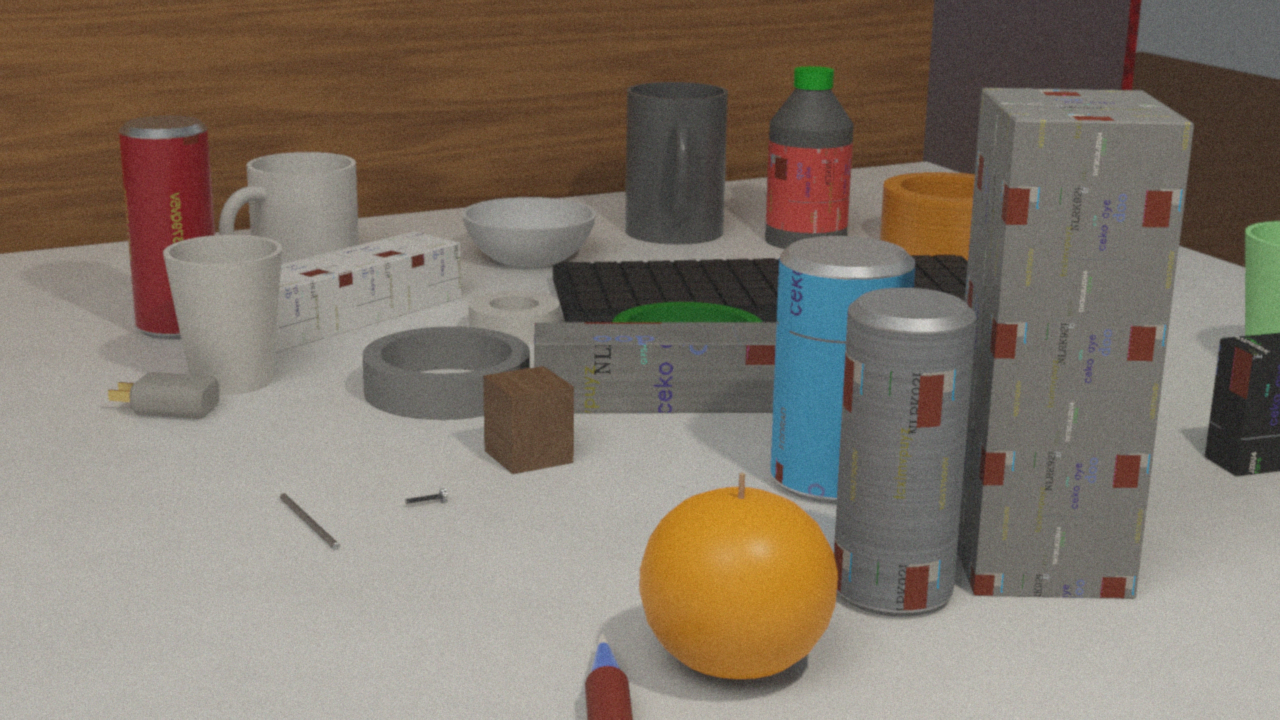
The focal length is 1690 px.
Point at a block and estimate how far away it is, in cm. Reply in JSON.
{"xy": [528, 419], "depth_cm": 86.5}
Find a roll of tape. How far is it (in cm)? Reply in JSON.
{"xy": [513, 312], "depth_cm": 107.1}
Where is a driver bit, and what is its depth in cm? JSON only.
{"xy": [310, 521], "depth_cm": 80.4}
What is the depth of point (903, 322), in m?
0.685
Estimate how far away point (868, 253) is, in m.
0.826
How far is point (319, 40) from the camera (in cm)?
133.5
